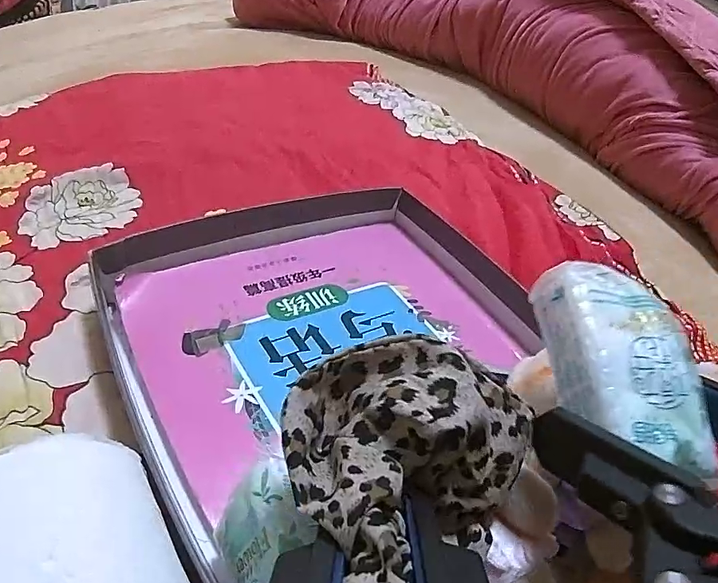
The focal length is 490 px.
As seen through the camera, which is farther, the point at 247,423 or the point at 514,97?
the point at 514,97

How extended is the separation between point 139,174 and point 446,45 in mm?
668

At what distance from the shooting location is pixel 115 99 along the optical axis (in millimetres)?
505

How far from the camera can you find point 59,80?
1.982 feet

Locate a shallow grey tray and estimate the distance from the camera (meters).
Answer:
(243,220), 0.308 meters

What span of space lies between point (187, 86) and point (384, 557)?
60.5 cm

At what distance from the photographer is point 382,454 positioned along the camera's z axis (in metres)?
0.105

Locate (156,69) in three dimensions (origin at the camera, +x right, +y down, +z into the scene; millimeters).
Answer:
(-304, -350, 651)

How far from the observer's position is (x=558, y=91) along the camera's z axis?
0.667 m

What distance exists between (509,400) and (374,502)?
50 millimetres

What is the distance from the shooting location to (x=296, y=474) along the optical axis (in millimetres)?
108

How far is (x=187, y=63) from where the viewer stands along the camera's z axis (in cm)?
68.6

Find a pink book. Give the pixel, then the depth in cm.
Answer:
(323, 287), 29.8 cm

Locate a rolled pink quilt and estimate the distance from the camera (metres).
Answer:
(586, 63), 0.606 metres

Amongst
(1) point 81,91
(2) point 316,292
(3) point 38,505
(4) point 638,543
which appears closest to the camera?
(4) point 638,543

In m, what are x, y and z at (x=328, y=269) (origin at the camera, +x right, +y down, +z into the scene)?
(-0.020, -0.014, 0.314)

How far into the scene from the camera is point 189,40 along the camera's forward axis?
834mm

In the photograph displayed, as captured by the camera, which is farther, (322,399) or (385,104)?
(385,104)

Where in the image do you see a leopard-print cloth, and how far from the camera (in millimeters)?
(399, 430), 108 millimeters

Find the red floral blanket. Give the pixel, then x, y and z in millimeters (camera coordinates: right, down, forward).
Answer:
[195, 128], at (-167, -175, 471)

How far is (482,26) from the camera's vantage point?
761 millimetres

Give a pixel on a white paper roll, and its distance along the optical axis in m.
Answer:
[60,566], 0.095 m

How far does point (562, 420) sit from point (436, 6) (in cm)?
90.4
